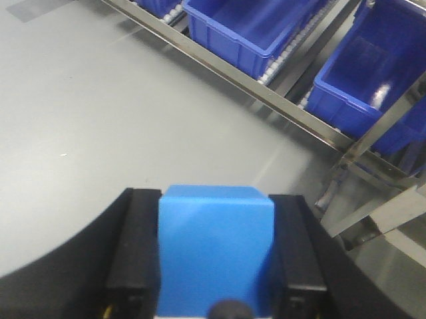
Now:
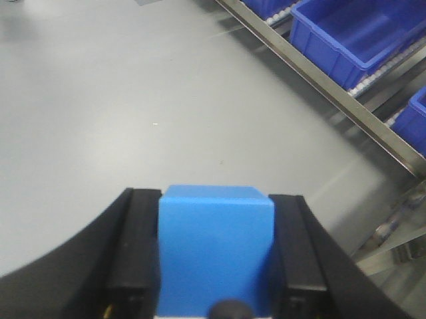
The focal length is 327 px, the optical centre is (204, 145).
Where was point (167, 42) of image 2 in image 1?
[62, 59]
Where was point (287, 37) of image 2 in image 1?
[188, 33]
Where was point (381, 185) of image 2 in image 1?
[309, 162]
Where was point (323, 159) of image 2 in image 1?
[251, 151]
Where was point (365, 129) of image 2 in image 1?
[283, 114]
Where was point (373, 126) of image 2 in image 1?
[288, 110]
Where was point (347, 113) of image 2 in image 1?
[262, 100]
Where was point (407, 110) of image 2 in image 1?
[314, 90]
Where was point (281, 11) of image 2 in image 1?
[177, 6]
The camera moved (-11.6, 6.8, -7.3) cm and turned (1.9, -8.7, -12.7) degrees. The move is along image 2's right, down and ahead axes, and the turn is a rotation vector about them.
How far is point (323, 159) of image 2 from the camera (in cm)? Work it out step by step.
Match in image 1: (251, 151)
Lens distortion: small
Corrected for the turn = (251, 151) rotated by (-1.9, 8.7, 12.7) degrees = (299, 178)
Disparity in x = 299 - 323 = -24 px
Pixels from centre = 299 - 204 = 95 px
Depth = (focal length * move right - pixels from centre * move ahead) / disparity = (327 * (-11.6) - 95 * (-7.3)) / (-24) = (-3793.2 - (-693.5)) / (-24) = -3099.7 / (-24) = 129.2 cm
